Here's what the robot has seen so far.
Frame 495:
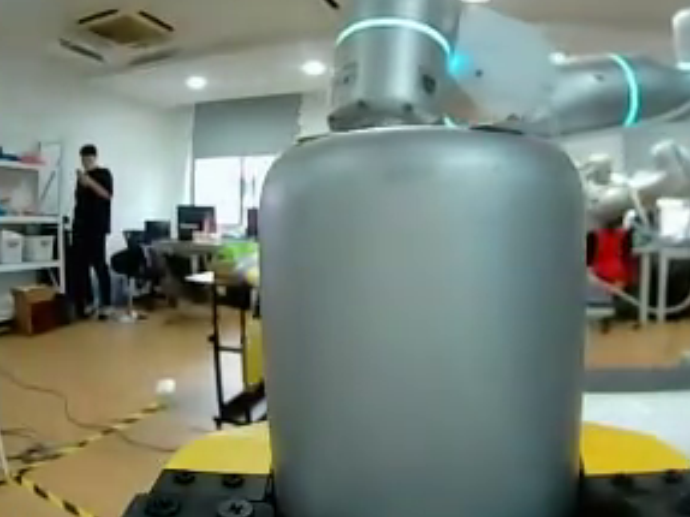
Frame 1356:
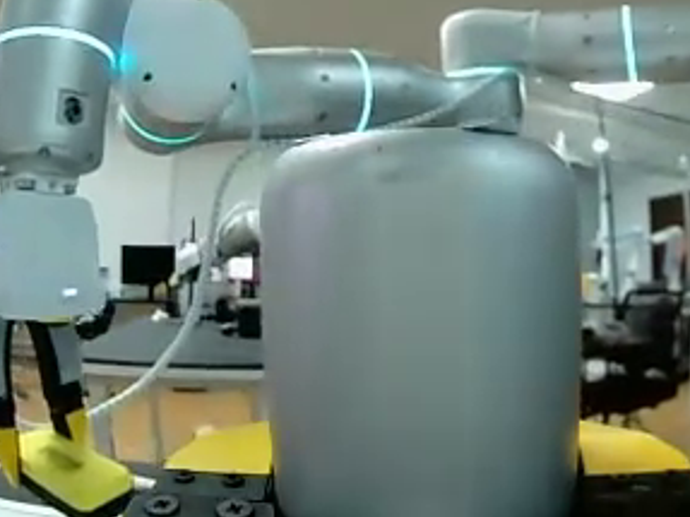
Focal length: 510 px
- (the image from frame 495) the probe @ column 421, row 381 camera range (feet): 0.2
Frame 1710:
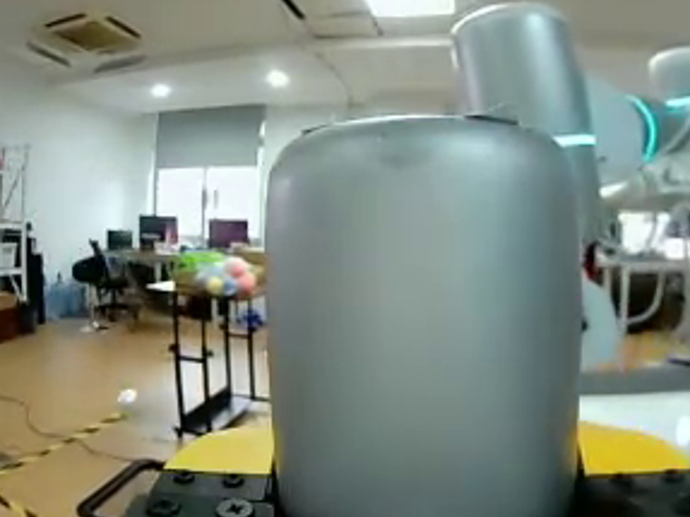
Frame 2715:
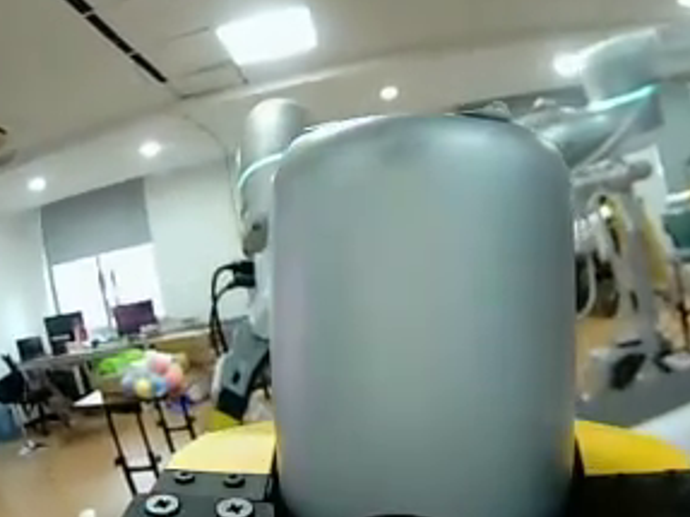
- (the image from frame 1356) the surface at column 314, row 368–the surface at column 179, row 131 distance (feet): 1.2
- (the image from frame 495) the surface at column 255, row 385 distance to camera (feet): 8.7
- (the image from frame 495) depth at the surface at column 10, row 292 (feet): 12.8
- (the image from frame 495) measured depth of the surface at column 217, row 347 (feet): 7.8
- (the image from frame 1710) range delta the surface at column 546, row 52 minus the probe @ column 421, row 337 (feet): 0.8
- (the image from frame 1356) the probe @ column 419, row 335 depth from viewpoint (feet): 0.2
